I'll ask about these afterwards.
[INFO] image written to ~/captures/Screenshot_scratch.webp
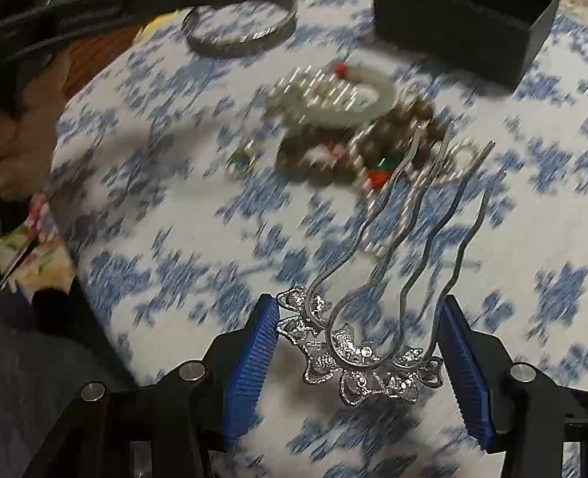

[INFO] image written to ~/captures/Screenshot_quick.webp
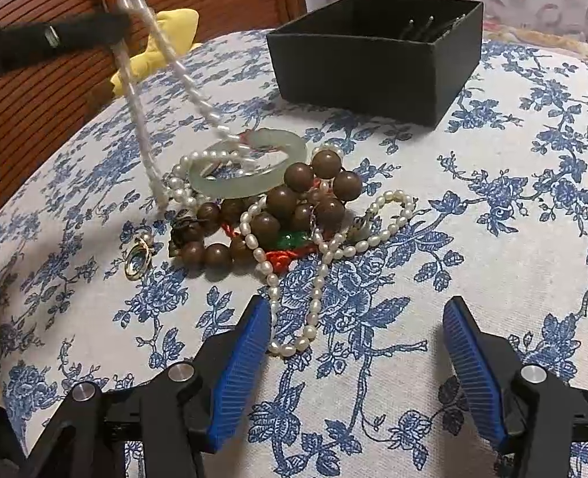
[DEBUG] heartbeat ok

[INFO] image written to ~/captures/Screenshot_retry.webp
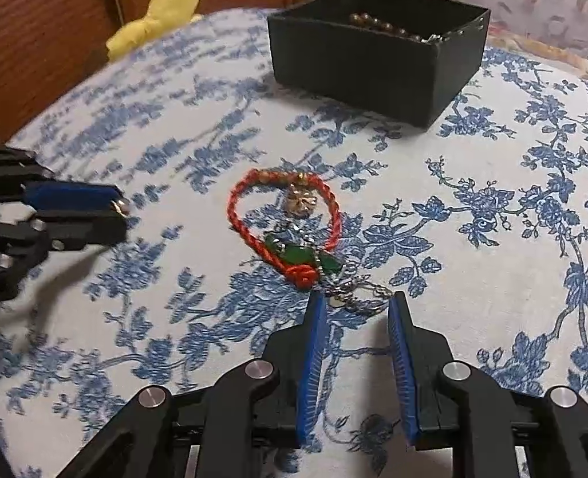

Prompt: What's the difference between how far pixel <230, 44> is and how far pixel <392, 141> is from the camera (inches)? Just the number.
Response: 5.5

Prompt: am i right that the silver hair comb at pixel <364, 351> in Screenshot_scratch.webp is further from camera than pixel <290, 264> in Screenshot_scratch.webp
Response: nope

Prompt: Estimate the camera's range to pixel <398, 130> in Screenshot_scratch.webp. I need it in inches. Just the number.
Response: 7.2

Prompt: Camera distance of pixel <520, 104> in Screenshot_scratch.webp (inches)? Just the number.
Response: 7.8

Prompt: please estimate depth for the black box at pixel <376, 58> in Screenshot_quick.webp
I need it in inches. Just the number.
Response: 7.4

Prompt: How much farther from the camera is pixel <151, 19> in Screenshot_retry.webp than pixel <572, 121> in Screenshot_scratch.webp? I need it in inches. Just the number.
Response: 14.6

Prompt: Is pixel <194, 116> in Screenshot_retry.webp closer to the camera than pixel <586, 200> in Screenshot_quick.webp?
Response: nope

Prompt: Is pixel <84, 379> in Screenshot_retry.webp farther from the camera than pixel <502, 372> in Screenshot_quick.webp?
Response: yep

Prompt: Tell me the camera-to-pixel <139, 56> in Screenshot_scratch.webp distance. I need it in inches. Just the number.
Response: 13.4

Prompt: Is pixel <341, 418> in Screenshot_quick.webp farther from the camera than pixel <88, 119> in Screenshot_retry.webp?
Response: nope

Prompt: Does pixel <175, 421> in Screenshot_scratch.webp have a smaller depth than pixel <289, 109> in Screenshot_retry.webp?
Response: yep

